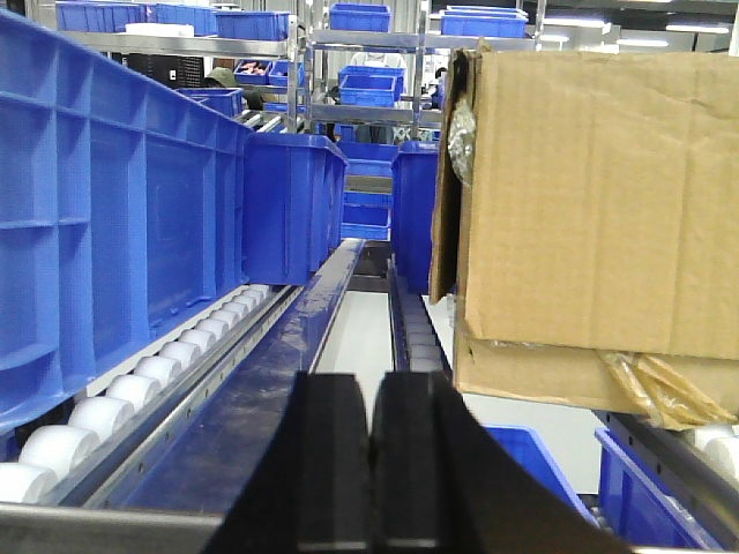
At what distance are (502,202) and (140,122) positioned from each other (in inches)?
8.63

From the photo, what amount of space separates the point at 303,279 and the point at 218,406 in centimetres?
36.2

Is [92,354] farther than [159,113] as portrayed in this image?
No

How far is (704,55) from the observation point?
0.948 feet

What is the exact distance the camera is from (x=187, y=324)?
48.9cm

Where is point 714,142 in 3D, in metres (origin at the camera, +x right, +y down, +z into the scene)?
(0.176, -0.060, 0.294)

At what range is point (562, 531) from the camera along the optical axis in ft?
0.209

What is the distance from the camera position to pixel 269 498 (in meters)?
0.074

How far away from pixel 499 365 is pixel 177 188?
0.871ft

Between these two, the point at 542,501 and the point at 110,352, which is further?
the point at 110,352

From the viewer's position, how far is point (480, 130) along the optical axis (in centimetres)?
30.9

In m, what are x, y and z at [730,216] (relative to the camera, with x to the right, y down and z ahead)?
(0.186, -0.022, 0.297)

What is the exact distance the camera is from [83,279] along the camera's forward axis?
29.6 cm

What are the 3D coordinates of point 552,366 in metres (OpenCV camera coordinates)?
(0.103, 0.060, 0.323)

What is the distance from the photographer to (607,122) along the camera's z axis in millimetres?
300

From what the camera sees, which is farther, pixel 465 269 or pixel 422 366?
pixel 422 366

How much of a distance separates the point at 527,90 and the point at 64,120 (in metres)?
0.229

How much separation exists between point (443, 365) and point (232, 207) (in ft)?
0.937

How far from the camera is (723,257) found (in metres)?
0.301

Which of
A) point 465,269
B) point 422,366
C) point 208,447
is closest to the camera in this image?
point 208,447

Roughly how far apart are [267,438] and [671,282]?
0.732 feet

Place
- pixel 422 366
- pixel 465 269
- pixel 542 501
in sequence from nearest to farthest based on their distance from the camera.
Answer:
pixel 542 501
pixel 465 269
pixel 422 366

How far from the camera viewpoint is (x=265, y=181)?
0.627 m
